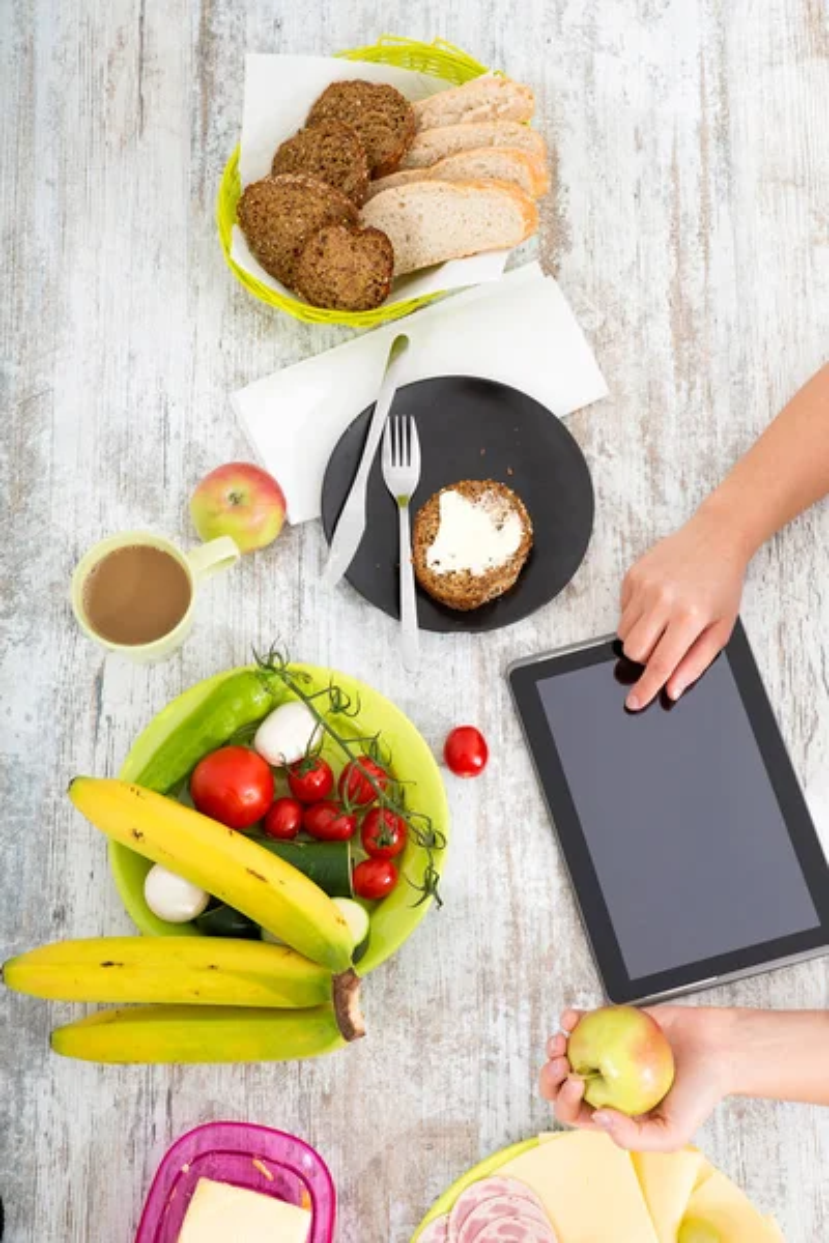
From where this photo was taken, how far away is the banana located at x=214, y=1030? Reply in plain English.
From the lens, the banana located at x=214, y=1030 is about 127 cm away.

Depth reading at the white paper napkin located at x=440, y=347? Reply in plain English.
The distance between the lens and the white paper napkin located at x=440, y=347 is 142 cm.

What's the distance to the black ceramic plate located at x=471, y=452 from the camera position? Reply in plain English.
The distance from the camera to the black ceramic plate located at x=471, y=452 is 139 cm.

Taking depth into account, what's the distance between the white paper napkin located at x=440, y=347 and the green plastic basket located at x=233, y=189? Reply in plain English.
The distance from the white paper napkin located at x=440, y=347 to the green plastic basket located at x=233, y=189 is 19 cm.

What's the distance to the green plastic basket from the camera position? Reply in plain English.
The green plastic basket has a depth from the camera of 140 cm.

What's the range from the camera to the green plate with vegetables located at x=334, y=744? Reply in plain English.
The estimated depth of the green plate with vegetables located at x=334, y=744 from the camera is 135 cm.

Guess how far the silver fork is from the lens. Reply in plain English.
In this image, the depth of the silver fork is roughly 137 cm.

